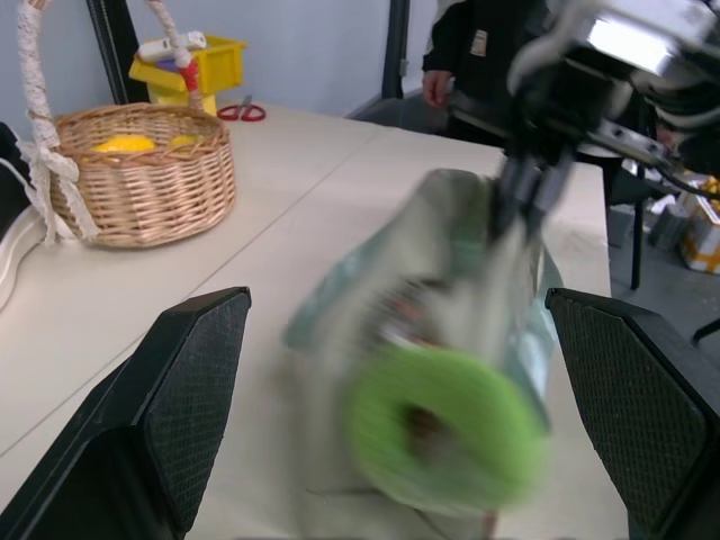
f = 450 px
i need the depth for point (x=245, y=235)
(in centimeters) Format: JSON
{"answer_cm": 52.1}

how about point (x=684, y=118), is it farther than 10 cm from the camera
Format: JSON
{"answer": true}

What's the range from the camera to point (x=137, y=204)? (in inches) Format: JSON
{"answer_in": 17.3}

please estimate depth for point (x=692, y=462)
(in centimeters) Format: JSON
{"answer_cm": 6.0}

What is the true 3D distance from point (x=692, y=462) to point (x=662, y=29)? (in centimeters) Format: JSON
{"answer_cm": 18.9}

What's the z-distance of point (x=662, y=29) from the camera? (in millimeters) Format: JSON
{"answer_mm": 179}

